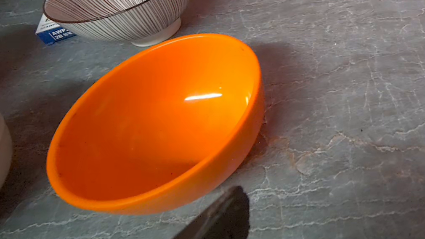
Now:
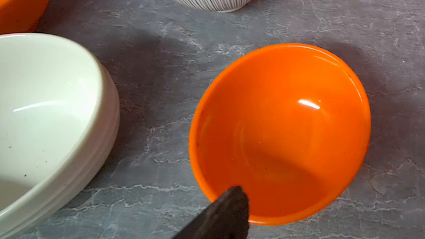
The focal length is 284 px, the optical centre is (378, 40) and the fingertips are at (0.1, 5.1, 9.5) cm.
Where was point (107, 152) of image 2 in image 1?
out of view
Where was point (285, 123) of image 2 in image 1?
[176, 121]
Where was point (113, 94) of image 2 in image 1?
out of view
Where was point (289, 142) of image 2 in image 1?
[180, 141]
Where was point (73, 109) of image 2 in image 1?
out of view
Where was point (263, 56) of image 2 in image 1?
[149, 55]
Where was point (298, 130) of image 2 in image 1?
[190, 125]
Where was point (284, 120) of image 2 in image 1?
[176, 118]
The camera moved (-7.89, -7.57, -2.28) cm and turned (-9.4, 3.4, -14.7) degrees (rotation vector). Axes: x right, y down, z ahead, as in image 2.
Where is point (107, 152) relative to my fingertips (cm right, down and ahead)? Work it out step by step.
Same point in image 1: out of view, so can't triangulate
Depth by eye ≈ 18.4 cm
Right of the camera ≈ -17.6 cm
Down from the camera ≈ 6.8 cm
From the fingertips = (right, down, depth) − fingertips = (-17.6, 6.8, 18.4) − (0.1, 5.1, 9.5) = (-17.7, 1.7, 8.9) cm
Between the fingers? no
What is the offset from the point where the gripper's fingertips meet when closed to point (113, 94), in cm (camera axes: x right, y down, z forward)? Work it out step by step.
Same point in image 1: out of view, so can't triangulate
Depth by eye ≈ 18.6 cm
Right of the camera ≈ -17.4 cm
Down from the camera ≈ 3.3 cm
From the fingertips = (right, down, depth) − fingertips = (-17.4, 3.3, 18.6) − (0.1, 5.1, 9.5) = (-17.5, -1.8, 9.1) cm
Between the fingers? no
